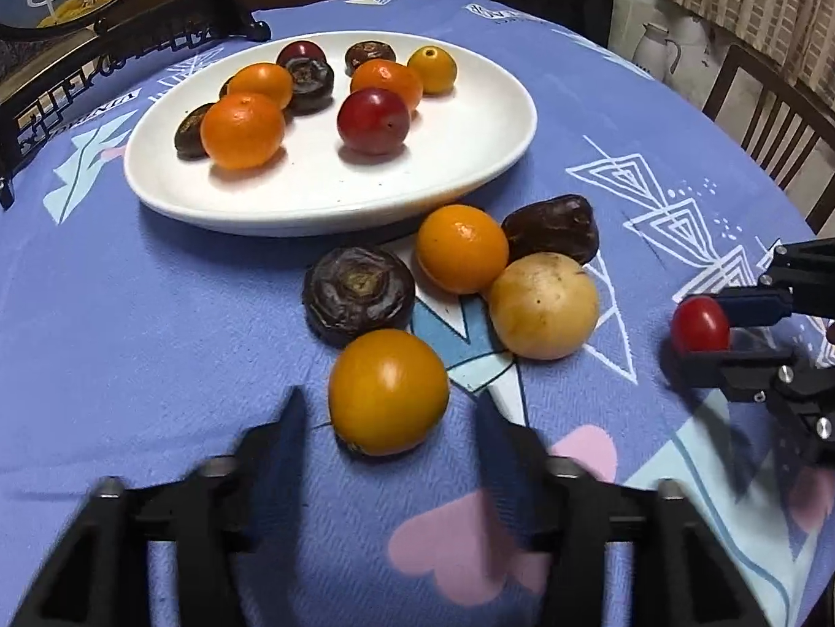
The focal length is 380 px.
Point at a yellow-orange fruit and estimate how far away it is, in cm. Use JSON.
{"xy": [388, 390], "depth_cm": 10.1}
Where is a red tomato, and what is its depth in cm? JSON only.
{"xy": [700, 323], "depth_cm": 11.0}
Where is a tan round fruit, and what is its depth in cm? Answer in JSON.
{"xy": [544, 305], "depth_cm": 11.8}
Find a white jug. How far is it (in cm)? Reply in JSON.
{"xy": [662, 41], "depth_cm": 82.8}
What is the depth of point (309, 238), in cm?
17.3
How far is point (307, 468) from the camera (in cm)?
11.6
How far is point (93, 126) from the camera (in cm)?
28.4
